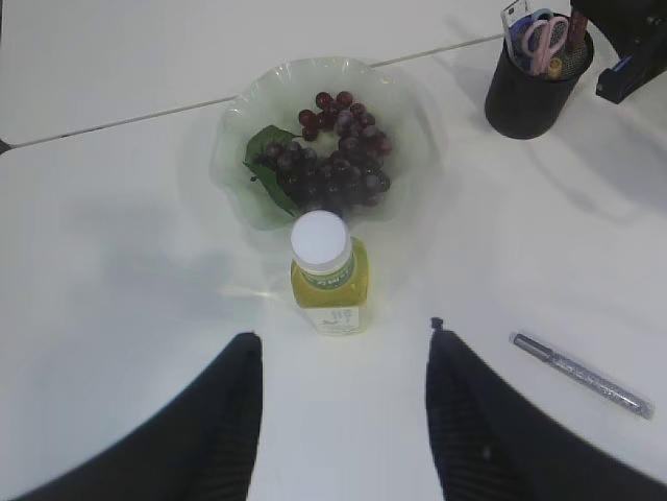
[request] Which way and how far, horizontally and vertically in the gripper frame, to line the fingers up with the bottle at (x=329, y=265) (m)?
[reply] It's 0.007 m left and 0.066 m down in the gripper's frame.
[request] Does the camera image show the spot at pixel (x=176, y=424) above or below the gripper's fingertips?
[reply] The spot at pixel (x=176, y=424) appears below the gripper's fingertips in the camera image.
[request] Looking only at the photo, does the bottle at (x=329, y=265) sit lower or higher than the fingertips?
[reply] The bottle at (x=329, y=265) is higher in the photo.
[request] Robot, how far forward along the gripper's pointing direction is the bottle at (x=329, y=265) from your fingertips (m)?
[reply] 0.202 m more.
